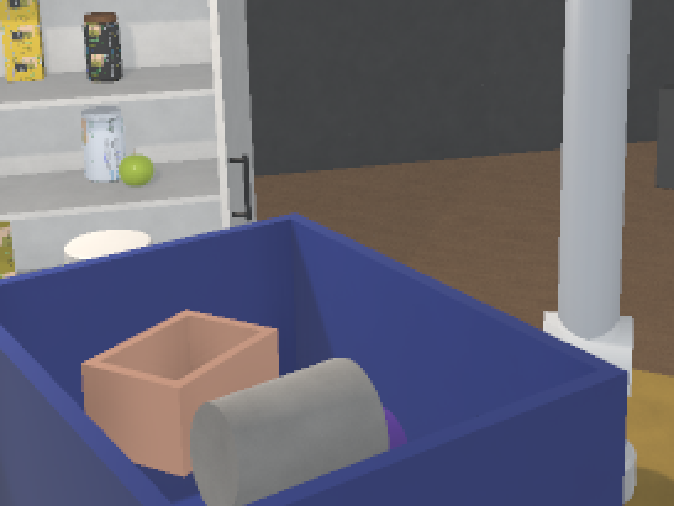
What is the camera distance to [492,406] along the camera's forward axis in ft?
2.650

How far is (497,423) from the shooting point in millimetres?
648

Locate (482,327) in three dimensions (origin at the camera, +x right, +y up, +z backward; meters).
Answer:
(0.102, -0.052, -0.797)

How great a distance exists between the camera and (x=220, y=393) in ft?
2.428

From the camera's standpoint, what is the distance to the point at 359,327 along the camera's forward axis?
0.942m

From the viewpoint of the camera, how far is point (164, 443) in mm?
721

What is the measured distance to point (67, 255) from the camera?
1.028 metres

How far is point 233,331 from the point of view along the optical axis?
0.797 metres

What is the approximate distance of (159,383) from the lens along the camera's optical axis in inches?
27.91

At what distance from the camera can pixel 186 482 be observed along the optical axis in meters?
0.923
